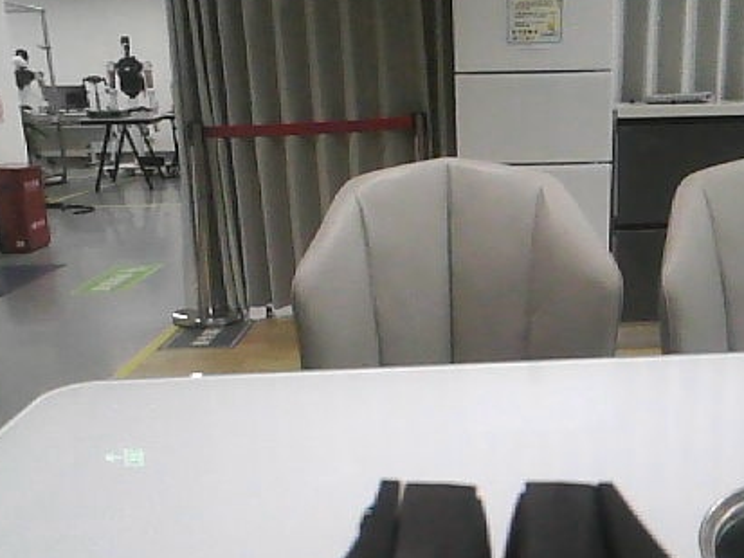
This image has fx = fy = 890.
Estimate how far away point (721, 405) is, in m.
0.79
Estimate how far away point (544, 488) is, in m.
0.12
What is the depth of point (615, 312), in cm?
121.1
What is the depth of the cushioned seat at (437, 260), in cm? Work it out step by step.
Actual span ≈ 41.9 cm
Endpoints: (298, 267), (608, 253)
Span in the image = √((608 − 298)² + (267 − 253)²) = 310 px
Depth = focal length × actual span / span in the image = 890 × 41.9 / 310 = 120.3 cm
